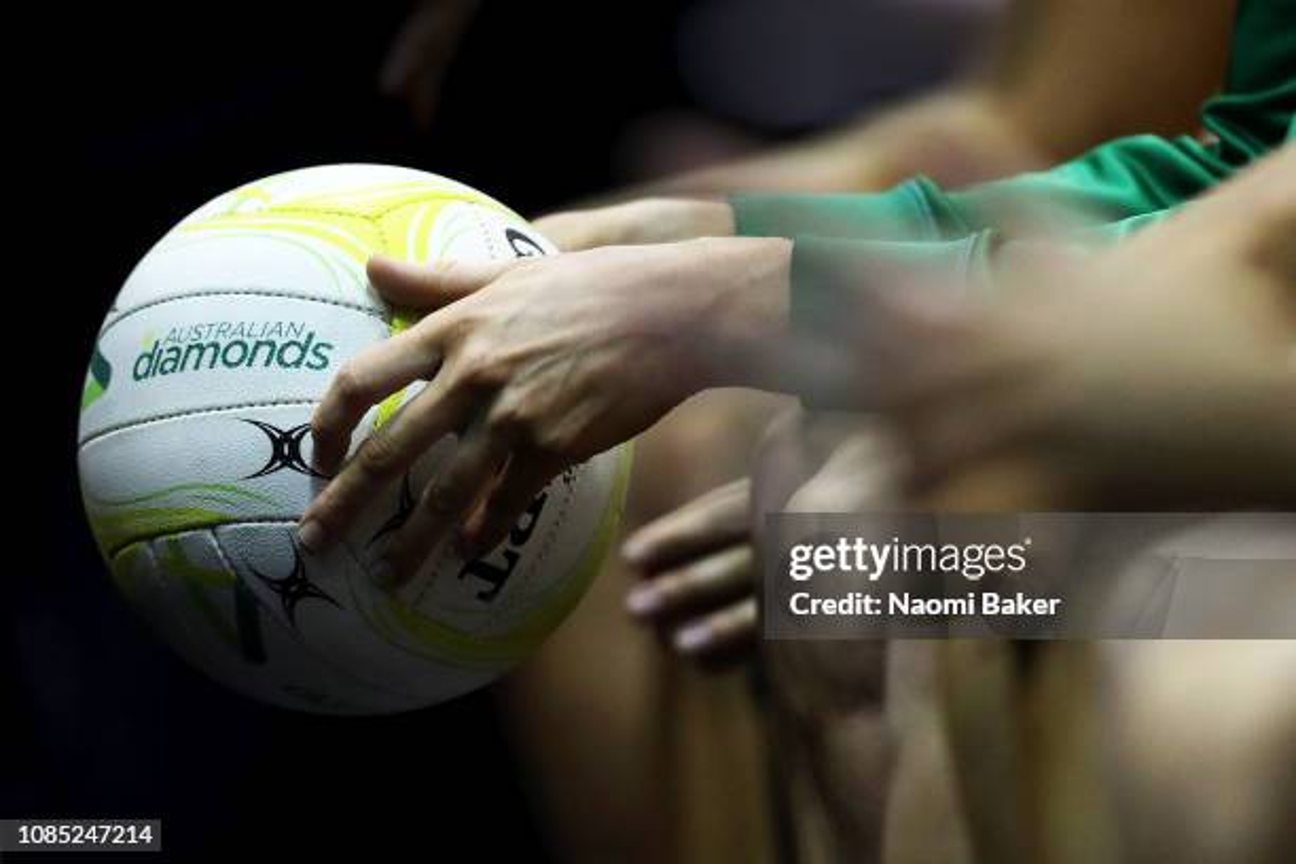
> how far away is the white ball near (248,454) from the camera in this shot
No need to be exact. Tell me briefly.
From the lens, the white ball near (248,454) is about 47 in away.
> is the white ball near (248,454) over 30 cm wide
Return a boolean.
false
